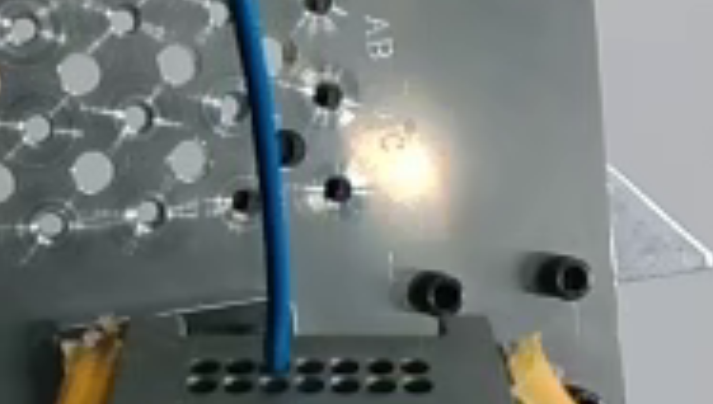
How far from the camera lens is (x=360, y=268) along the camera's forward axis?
246 mm

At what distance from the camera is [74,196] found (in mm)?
229

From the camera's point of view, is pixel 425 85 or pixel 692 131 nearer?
pixel 425 85

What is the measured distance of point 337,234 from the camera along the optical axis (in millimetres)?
244

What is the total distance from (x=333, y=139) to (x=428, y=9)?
3.4cm

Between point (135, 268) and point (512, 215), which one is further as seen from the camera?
point (512, 215)

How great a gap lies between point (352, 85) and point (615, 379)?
90mm

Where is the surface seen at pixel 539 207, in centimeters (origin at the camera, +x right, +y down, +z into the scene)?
(4.0, 0.1, 25.5)

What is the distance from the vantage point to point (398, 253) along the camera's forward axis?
0.248m

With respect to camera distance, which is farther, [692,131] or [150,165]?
[692,131]

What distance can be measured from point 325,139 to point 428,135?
23 mm

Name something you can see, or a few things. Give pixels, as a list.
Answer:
- dark grey connector (306, 402)
- blue cable (257, 62)

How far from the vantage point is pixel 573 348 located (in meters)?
0.259

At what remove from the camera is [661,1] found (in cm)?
27.7

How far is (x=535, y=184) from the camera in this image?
25.5 cm

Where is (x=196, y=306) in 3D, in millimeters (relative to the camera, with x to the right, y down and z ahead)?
(-33, 22, 236)

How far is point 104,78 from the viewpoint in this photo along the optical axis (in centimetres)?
22.9

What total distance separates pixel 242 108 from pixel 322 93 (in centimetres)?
1.7
